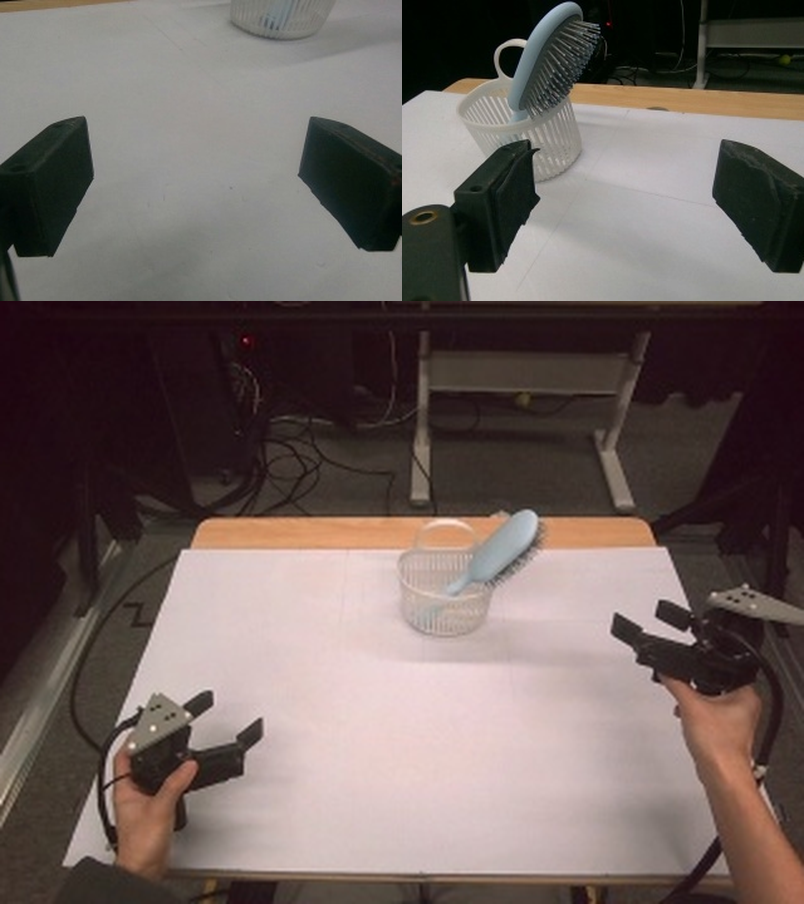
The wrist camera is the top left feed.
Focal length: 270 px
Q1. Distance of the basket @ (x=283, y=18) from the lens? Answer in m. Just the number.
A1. 0.312

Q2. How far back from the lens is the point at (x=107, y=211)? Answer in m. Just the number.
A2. 0.148

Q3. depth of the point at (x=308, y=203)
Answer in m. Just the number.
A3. 0.172

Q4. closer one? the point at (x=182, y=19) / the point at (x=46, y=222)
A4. point at (x=46, y=222)

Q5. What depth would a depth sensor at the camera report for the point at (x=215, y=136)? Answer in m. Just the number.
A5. 0.202

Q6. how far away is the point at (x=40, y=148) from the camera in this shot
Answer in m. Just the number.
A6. 0.073

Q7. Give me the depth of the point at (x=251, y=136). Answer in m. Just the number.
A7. 0.208

